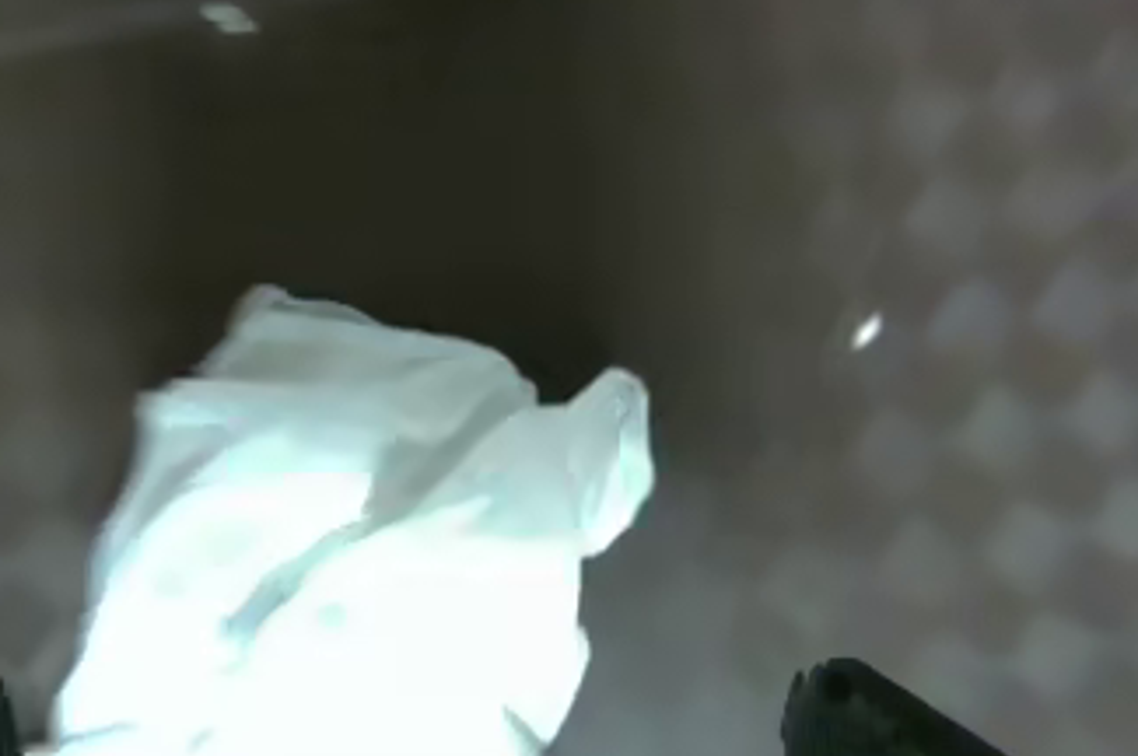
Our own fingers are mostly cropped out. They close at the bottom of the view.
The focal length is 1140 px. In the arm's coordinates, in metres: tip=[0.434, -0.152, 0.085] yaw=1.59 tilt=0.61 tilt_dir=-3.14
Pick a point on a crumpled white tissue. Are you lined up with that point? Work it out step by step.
Crumpled white tissue: pixel (365, 561)
Going straight down, the gripper lands at: (392, 638)
Gap right in the image ≈ -0.004 m
Gap up in the image ≈ 0.010 m
Image right, in the arm's axes = (cos(yaw), sin(yaw)) = (cos(1.59), sin(1.59)) = (-0.019, 1.000)
Image up, in the arm's axes = (-sin(yaw), cos(yaw)) = (-1.000, -0.019)
Move = gap right * image right + gap up * image up = -0.004 * (-0.019, 1.000) + 0.010 * (-1.000, -0.019) = (-0.010, -0.004) m
Target = tip + move = (0.434, -0.152) + (-0.010, -0.004) = (0.424, -0.156) m
Distance to move = sqrt((-0.010)^2 + (-0.004)^2) = 0.011 m
Lined up (within 0.02 m)? 0.011 < 0.02, so yes
